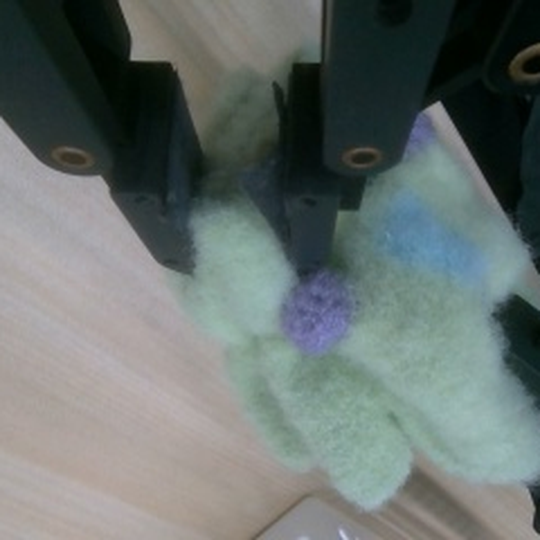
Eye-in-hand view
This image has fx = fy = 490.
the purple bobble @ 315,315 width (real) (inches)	0.6
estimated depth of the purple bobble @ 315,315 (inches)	3.4
